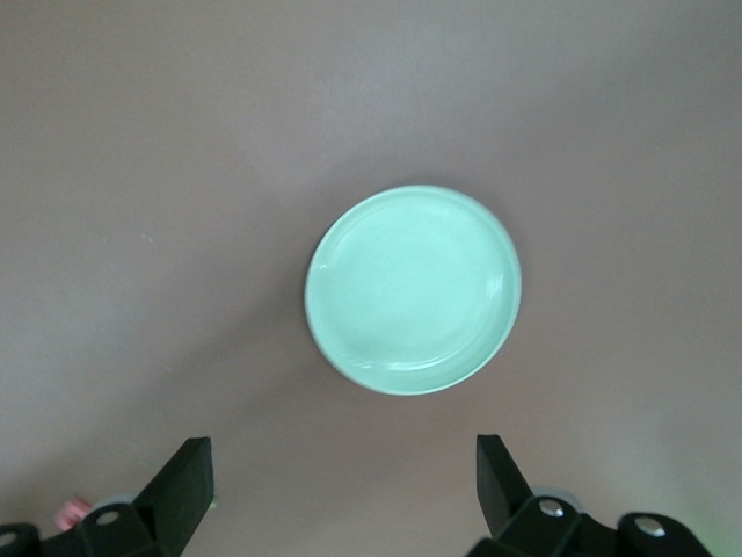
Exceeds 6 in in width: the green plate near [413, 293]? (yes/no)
yes
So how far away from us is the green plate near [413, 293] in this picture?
Estimated at 17.0 in.
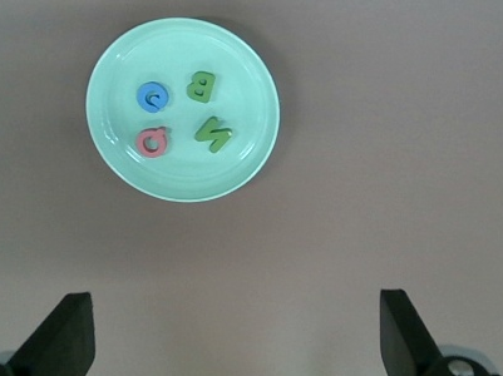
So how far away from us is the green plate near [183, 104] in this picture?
Estimated at 20.3 in.
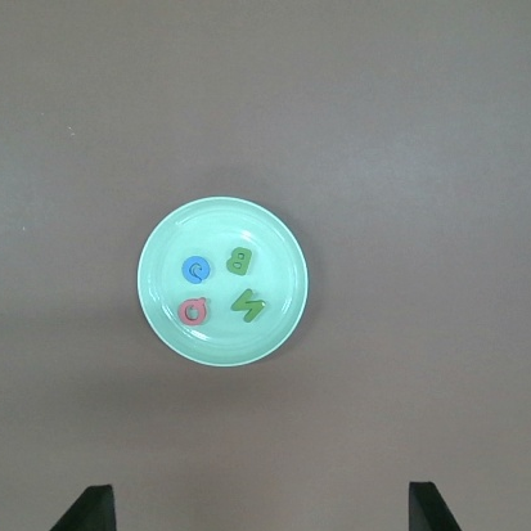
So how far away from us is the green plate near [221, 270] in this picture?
Estimated at 23.4 in.
